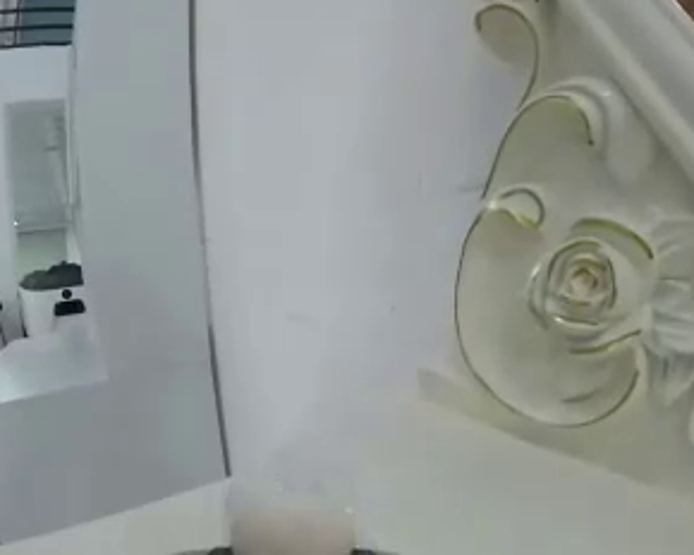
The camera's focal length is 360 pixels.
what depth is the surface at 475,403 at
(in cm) Looks like 23 cm.
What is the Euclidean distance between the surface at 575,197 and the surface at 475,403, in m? About 0.14 m, straight-line.
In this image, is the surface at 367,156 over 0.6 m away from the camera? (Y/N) N
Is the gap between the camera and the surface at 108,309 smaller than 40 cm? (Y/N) N
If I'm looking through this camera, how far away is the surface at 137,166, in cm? The surface at 137,166 sits about 69 cm away.
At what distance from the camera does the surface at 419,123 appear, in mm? About 312 mm.
